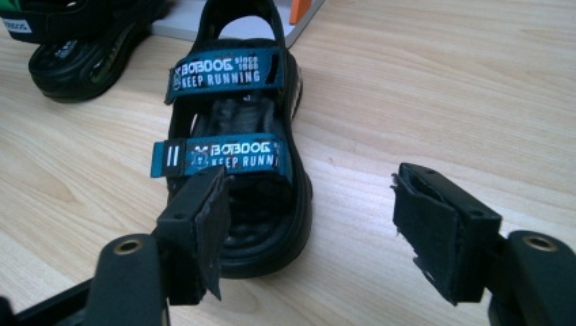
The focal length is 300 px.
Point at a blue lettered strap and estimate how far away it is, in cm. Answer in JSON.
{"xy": [232, 69], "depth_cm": 14.0}
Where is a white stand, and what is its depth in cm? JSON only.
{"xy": [177, 26], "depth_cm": 30.8}
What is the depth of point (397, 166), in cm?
19.6
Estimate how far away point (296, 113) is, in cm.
23.3
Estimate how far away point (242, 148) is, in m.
0.14
